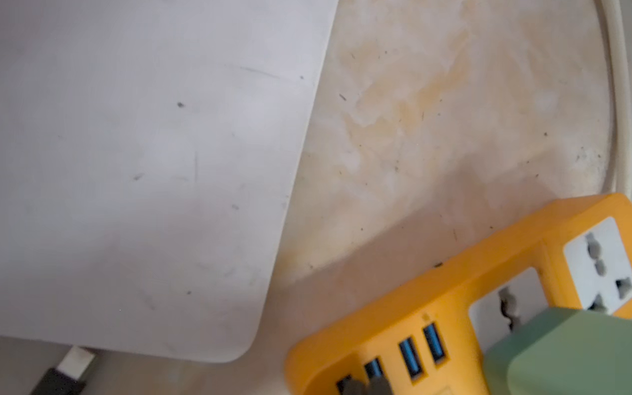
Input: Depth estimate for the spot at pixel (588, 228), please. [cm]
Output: 12.4
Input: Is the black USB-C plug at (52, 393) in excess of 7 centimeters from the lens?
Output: Yes.
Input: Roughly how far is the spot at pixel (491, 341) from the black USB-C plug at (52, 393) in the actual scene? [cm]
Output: 13.3
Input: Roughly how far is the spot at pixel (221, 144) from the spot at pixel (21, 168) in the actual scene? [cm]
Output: 5.0
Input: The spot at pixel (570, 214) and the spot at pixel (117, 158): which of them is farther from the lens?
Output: spot at pixel (570, 214)
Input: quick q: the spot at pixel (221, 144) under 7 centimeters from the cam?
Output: No.
